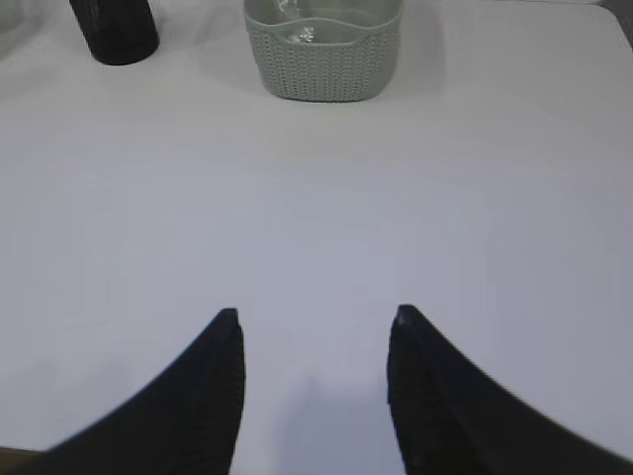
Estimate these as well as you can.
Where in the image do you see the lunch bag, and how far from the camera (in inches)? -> not in this picture
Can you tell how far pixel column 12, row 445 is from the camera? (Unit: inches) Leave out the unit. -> 12.1
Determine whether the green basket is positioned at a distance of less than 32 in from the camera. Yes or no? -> yes
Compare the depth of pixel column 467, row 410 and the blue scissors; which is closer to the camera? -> not in frame
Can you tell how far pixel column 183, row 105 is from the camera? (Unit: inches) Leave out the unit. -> 20.0
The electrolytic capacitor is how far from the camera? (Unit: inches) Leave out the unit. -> can't see any electrolytic capacitor
